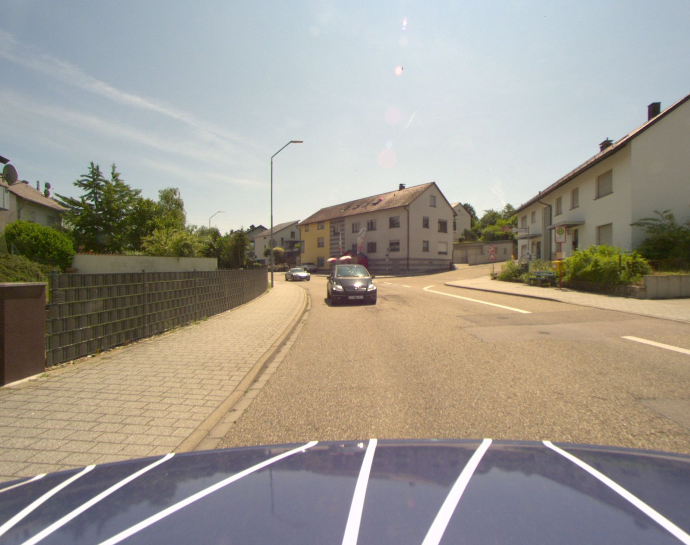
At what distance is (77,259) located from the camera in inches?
1044

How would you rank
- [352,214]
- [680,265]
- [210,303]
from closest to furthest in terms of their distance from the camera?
[210,303] → [680,265] → [352,214]

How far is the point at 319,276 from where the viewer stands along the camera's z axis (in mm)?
41946

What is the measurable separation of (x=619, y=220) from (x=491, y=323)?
481 inches

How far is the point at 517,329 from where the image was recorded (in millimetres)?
7846

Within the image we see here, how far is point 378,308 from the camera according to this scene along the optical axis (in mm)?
12455

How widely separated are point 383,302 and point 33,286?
1557 centimetres

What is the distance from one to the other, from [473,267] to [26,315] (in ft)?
135

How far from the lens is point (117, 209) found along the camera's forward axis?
39.0 metres

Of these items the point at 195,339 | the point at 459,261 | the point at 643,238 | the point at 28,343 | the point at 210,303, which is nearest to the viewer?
the point at 28,343

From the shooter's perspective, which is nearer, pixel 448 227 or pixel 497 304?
pixel 497 304

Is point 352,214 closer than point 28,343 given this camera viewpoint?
No

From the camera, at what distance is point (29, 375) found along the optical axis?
4.51 m

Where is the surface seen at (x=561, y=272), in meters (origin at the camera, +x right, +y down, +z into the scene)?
(10.69, 0.02, 15.72)

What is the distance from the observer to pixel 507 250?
51.7 m

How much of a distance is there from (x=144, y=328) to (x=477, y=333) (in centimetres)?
685

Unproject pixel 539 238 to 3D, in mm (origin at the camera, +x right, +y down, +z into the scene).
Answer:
(16235, -2803, 26746)

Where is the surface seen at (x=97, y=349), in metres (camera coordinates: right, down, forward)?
(-4.32, 1.35, 6.38)

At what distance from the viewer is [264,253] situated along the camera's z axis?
66419mm

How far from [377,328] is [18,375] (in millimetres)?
6409

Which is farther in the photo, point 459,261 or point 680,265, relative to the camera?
point 459,261

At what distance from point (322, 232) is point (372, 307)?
1548 inches

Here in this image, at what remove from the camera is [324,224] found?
167 feet
